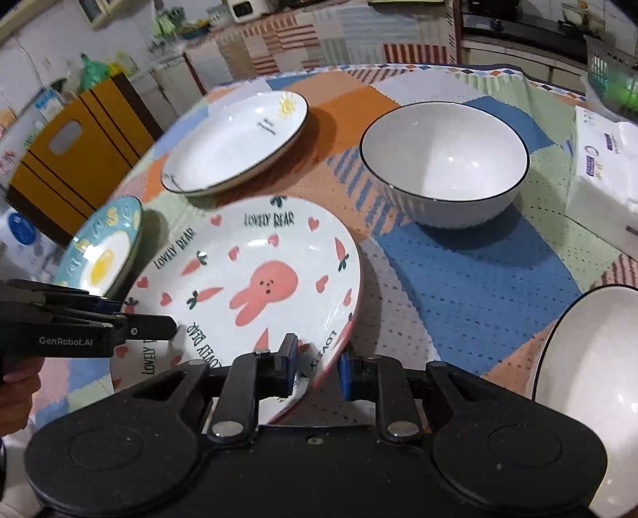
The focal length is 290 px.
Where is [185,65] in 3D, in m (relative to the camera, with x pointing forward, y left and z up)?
(1.250, 0.724, 1.192)

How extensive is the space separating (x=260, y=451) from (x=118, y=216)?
1.356 feet

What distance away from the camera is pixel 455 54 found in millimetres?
772

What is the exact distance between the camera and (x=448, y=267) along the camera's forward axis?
19.1cm

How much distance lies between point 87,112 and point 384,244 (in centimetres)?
72.8

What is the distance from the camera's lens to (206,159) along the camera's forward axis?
359 millimetres

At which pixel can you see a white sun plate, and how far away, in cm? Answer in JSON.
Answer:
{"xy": [235, 144], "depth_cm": 35.5}

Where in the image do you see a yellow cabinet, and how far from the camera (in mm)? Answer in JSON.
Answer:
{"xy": [80, 152], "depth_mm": 486}

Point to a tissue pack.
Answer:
[602,175]

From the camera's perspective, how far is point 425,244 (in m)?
0.206

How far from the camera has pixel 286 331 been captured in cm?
17.9

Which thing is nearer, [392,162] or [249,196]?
[392,162]

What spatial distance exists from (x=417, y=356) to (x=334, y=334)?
0.193 feet

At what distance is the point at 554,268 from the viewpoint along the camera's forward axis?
162mm

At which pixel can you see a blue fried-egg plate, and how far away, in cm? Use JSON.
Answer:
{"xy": [104, 255], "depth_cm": 32.8}

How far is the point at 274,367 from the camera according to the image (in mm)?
99

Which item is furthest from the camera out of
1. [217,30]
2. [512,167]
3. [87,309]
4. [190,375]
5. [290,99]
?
[217,30]

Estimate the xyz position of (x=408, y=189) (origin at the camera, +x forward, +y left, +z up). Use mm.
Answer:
(222, -75, 69)

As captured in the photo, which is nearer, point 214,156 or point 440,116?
point 440,116

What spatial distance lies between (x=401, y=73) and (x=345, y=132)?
177mm

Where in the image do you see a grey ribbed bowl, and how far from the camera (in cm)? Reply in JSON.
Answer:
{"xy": [443, 163], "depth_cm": 21.5}

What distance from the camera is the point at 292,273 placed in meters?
0.213
